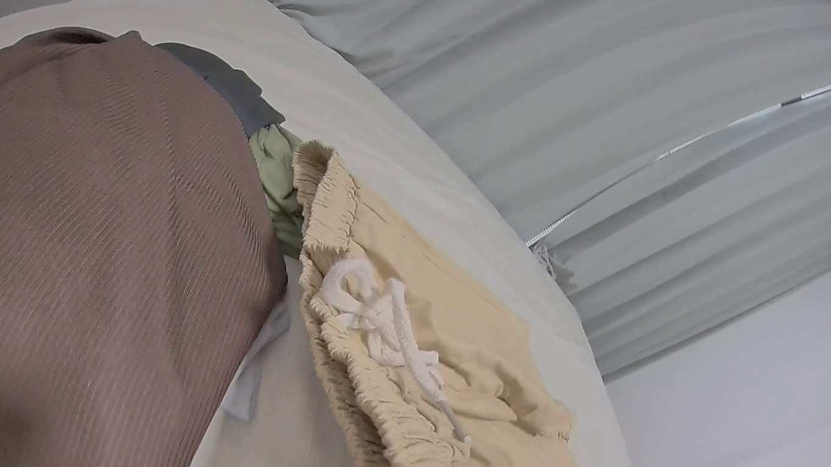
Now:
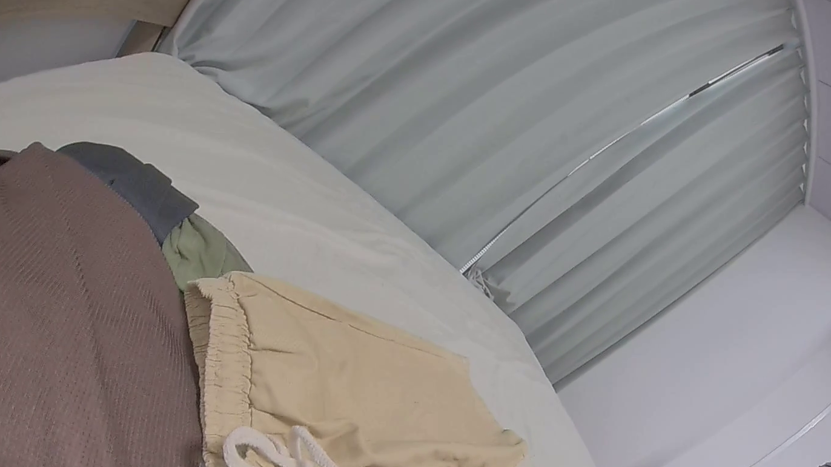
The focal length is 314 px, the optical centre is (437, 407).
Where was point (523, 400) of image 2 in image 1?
[573, 379]
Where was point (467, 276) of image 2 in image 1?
[533, 250]
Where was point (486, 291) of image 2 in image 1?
[549, 268]
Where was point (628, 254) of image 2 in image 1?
[699, 256]
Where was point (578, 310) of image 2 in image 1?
[640, 304]
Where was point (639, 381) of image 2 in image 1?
[688, 390]
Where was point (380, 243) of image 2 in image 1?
[452, 197]
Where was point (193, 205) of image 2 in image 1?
[280, 117]
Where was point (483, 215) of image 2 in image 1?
[558, 190]
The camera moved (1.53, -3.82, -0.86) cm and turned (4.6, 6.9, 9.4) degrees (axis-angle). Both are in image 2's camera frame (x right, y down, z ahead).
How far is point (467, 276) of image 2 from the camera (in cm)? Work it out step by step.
Same point in image 1: (533, 250)
Lens distortion: too large to triangulate
Depth: about 143.5 cm
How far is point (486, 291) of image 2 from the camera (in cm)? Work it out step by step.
Same point in image 1: (549, 268)
Lens distortion: too large to triangulate
Depth: about 151.0 cm
